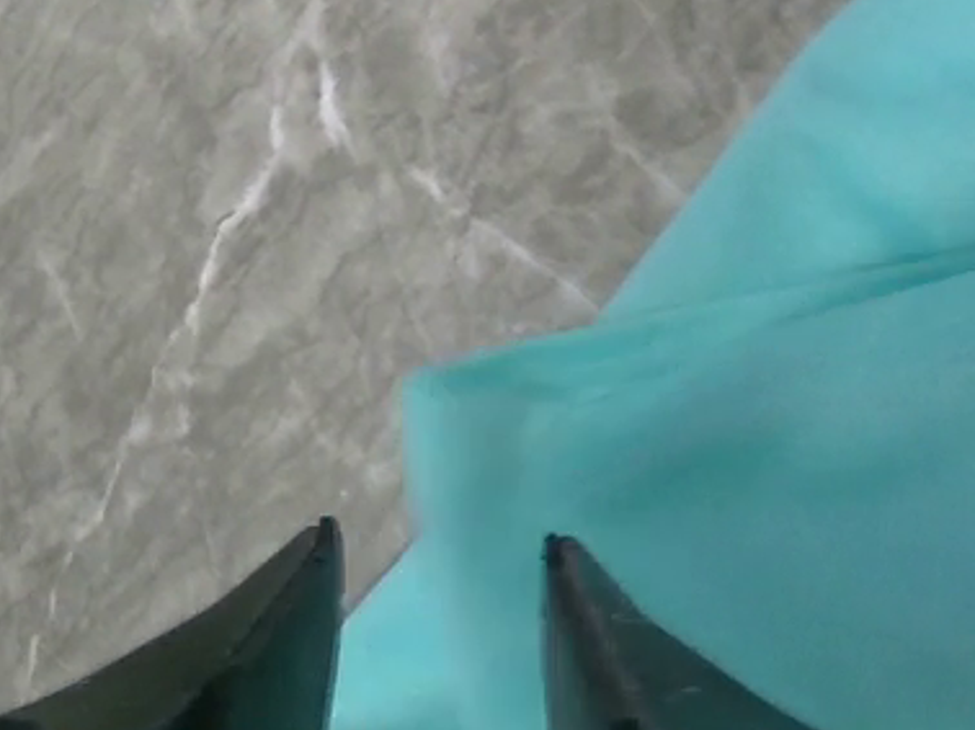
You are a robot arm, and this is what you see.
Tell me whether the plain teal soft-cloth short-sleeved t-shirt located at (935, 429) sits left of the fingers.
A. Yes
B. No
B. No
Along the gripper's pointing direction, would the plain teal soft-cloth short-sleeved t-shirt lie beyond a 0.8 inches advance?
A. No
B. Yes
B. Yes
